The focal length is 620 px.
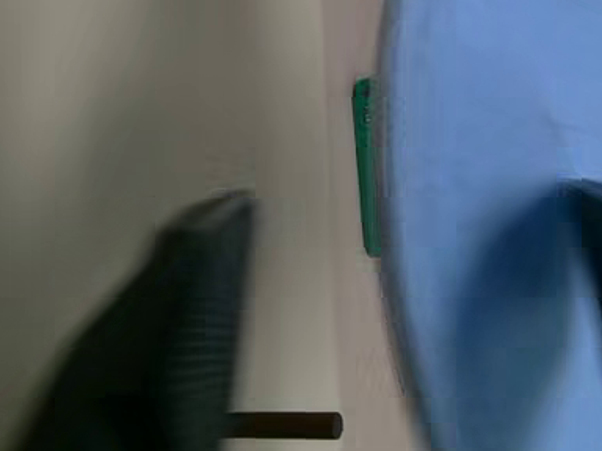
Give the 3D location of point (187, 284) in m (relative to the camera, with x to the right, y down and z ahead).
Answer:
(-0.013, 0.007, 0.075)

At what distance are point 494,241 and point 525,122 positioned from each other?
0.078 ft

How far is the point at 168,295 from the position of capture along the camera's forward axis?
7.4 cm

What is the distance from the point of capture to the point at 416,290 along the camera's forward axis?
74 mm

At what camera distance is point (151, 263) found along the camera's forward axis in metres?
0.079

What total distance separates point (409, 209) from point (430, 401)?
2.3 centimetres

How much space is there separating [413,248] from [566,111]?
53 millimetres

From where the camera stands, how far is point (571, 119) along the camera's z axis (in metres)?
0.109

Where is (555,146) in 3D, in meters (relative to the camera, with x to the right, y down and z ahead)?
(0.045, -0.014, 0.106)

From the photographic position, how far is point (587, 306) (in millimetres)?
101

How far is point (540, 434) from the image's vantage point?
0.300 ft

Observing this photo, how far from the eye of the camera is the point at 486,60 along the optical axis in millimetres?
96

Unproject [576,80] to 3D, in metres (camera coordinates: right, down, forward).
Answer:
(0.052, -0.027, 0.110)

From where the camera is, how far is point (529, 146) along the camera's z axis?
101 millimetres

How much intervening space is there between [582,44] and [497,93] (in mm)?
29

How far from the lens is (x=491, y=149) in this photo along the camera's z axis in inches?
3.72
